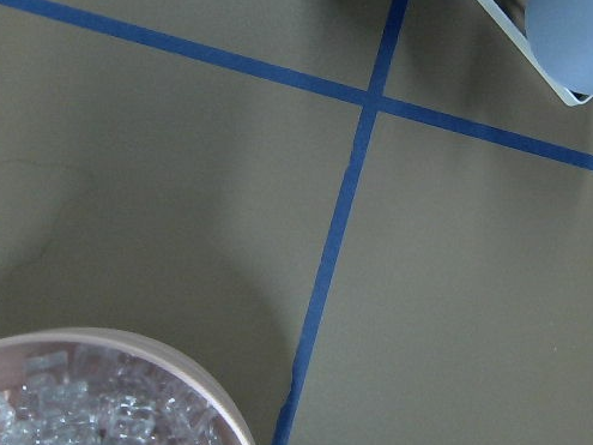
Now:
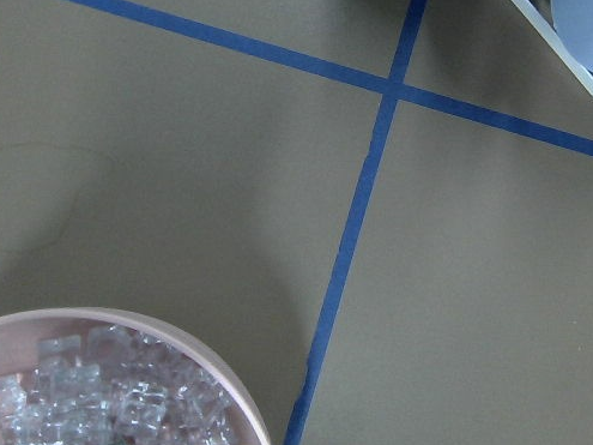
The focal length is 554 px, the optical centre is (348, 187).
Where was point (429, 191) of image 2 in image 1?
[409, 201]
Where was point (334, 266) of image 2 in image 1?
[317, 276]
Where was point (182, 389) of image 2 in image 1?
[170, 401]
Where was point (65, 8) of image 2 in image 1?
[41, 24]
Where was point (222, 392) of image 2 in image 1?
[208, 403]
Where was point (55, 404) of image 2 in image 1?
[44, 422]
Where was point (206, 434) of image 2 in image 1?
[194, 444]
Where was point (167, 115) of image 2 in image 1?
[147, 130]
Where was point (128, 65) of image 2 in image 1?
[107, 80]
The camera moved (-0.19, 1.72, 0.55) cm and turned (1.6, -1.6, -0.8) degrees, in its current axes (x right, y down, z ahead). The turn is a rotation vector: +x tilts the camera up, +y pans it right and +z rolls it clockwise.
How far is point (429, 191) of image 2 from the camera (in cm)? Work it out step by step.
In image 1: (409, 201)
Lens distortion: small
With the camera's turn undone = (409, 201) rotated by (-1.6, 1.6, 0.8) degrees = (424, 218)
Disparity in y = 218 - 191 = 27 px
Pixels from centre = 218 - 187 = 31 px
Depth = (focal length × move down - pixels from centre × move ahead) / disparity = (554 × 1.72 - 31 × 0.55) / 27 = (952.88 - 17.05) / 27 = 935.83 / 27 = 34.7 cm
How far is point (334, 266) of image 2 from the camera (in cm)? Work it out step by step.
In image 1: (317, 276)
Lens distortion: small
With the camera's turn undone = (317, 276) rotated by (-1.6, 1.6, 0.8) degrees = (331, 291)
Disparity in y = 291 - 266 = 25 px
Pixels from centre = 291 - 187 = 104 px
Depth = (focal length × move down - pixels from centre × move ahead) / disparity = (554 × 1.72 - 104 × 0.55) / 25 = (952.88 - 57.2) / 25 = 895.68 / 25 = 35.8 cm
